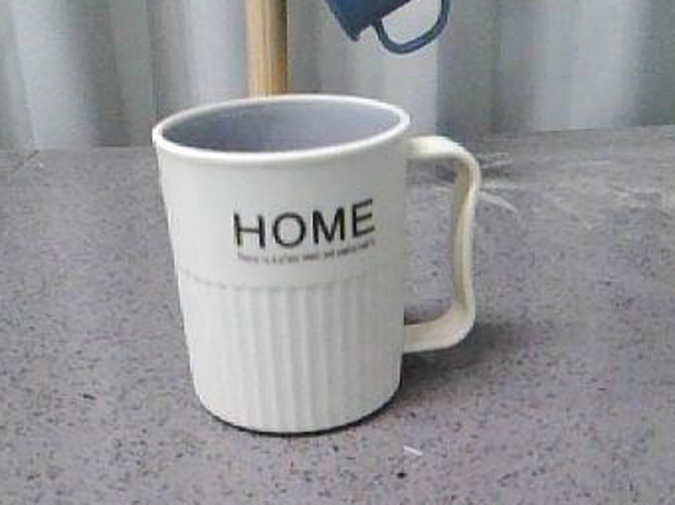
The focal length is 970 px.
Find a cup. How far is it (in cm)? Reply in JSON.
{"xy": [282, 185], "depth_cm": 26.8}
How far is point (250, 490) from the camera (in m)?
0.294
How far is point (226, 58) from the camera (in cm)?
64.2
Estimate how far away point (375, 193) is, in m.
0.282
